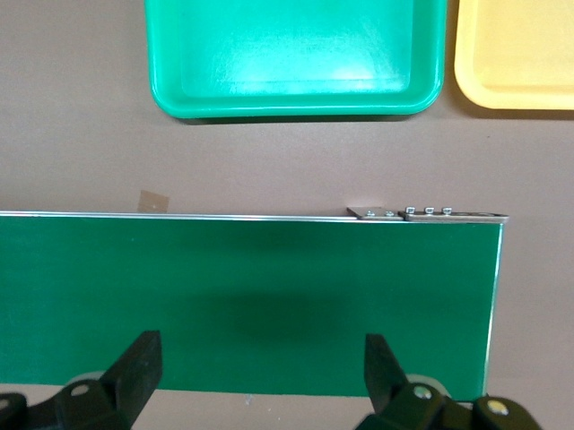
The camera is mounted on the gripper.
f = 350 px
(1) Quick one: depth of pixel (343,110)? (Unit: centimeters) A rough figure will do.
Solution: Around 30 cm.
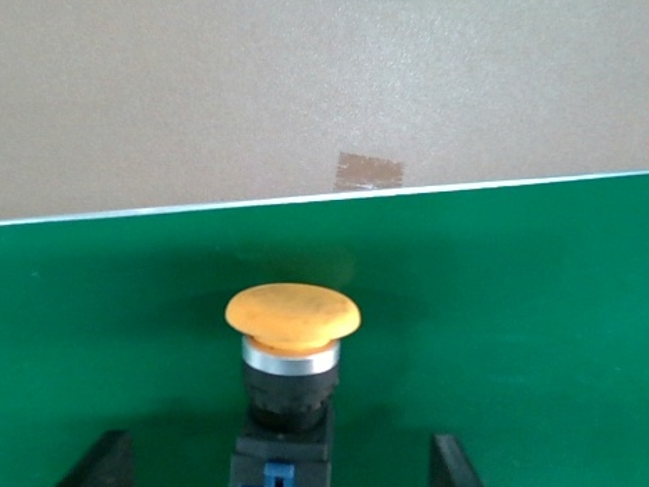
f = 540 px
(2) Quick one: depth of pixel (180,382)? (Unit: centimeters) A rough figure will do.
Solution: Around 18 cm.
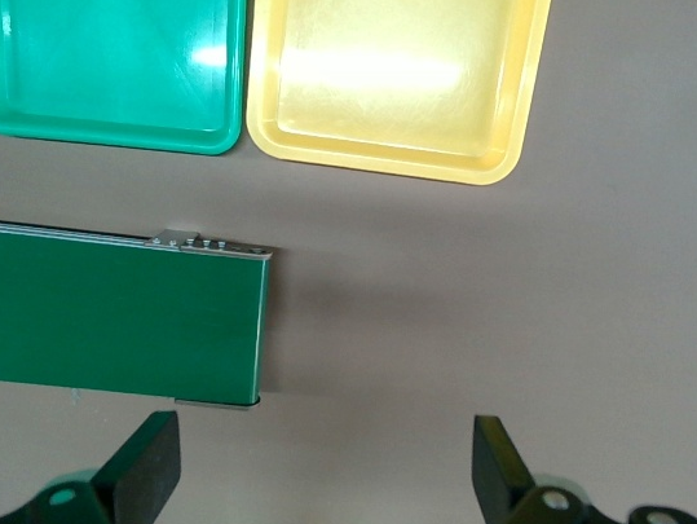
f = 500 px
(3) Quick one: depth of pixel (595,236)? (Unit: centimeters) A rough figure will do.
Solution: Around 52 cm.
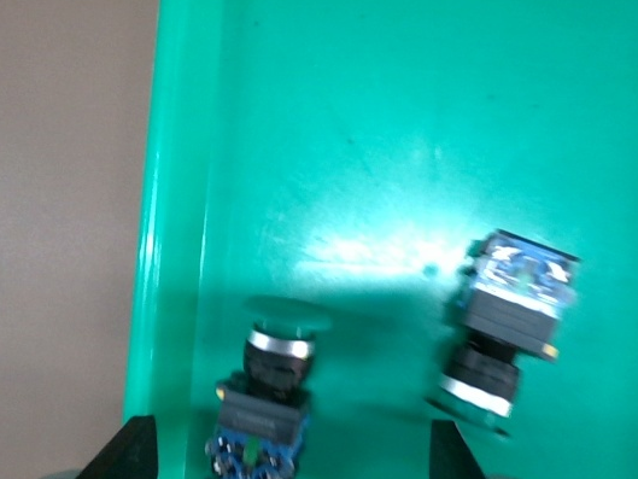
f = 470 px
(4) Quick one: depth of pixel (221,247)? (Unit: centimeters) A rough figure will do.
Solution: Around 22 cm.
